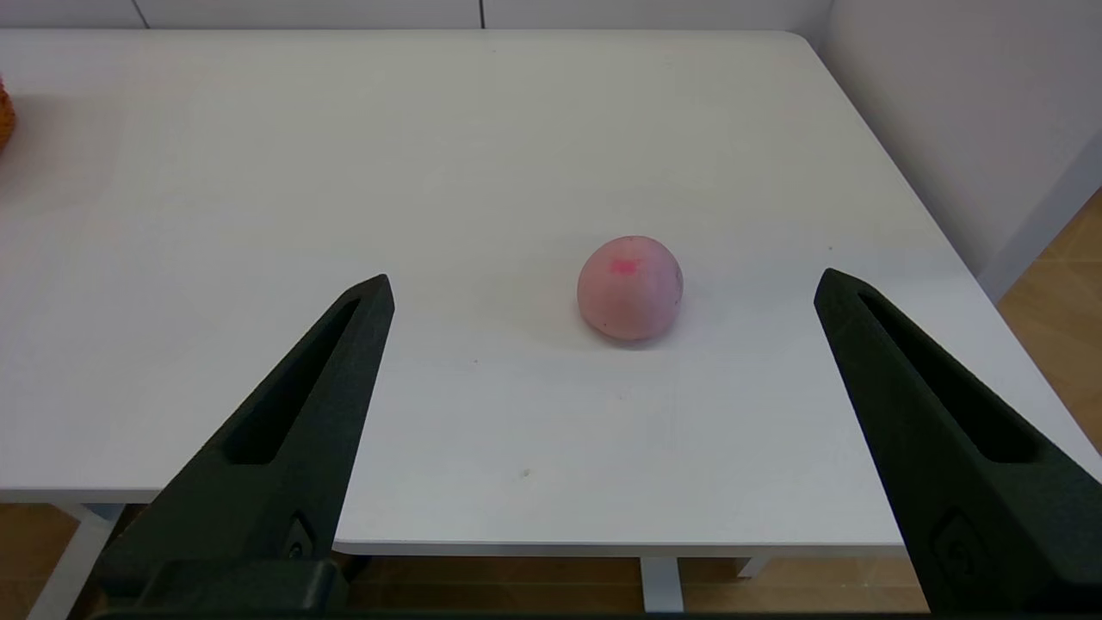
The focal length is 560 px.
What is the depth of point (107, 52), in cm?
56.9
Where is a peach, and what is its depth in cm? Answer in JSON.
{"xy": [630, 288], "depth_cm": 28.4}
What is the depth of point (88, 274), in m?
0.34
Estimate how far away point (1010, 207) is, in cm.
33.8
